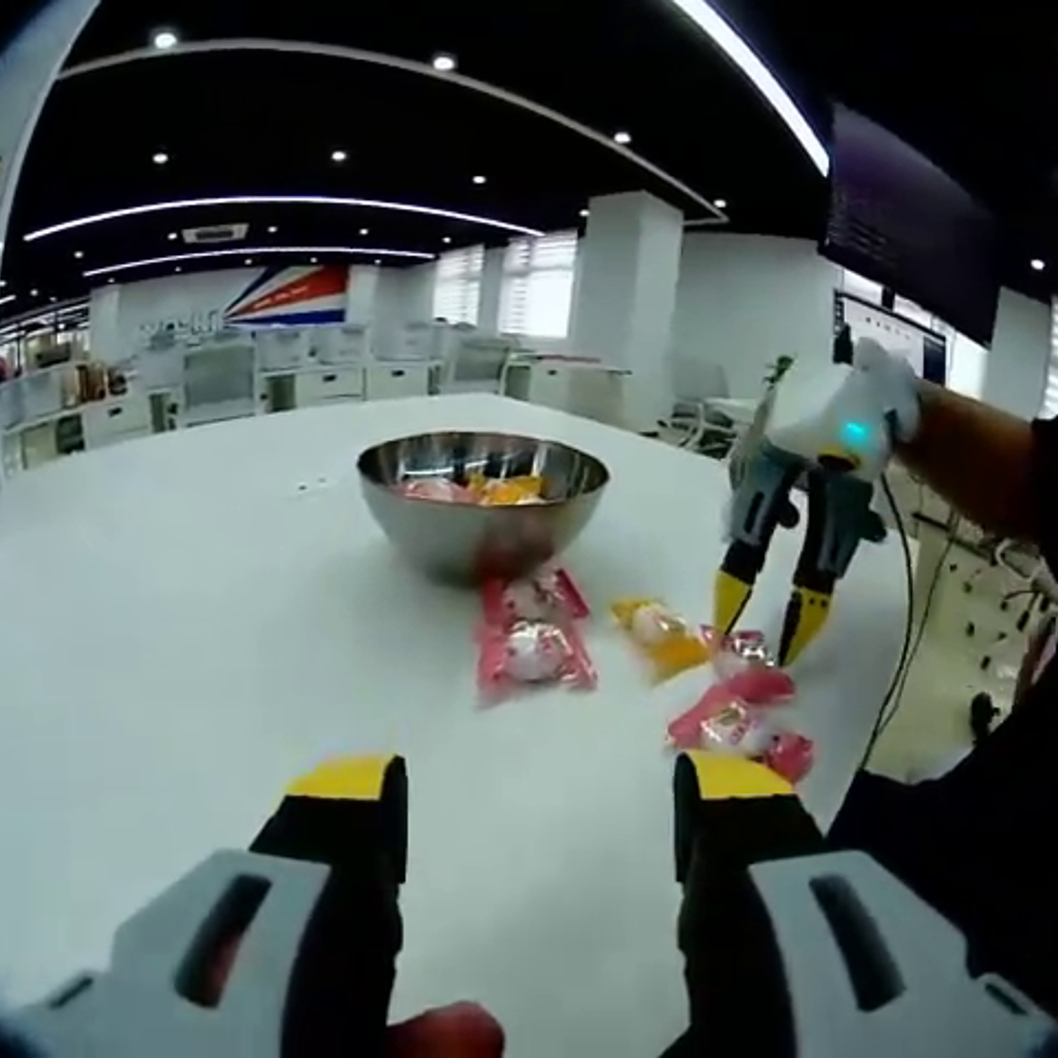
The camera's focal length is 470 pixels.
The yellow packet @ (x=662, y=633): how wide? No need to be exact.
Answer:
About 4cm.
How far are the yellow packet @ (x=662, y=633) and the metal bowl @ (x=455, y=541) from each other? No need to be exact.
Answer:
approx 15cm
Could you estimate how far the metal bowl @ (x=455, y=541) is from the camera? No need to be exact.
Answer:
About 30cm from the camera.
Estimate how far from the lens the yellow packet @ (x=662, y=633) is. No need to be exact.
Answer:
It's about 30cm away.
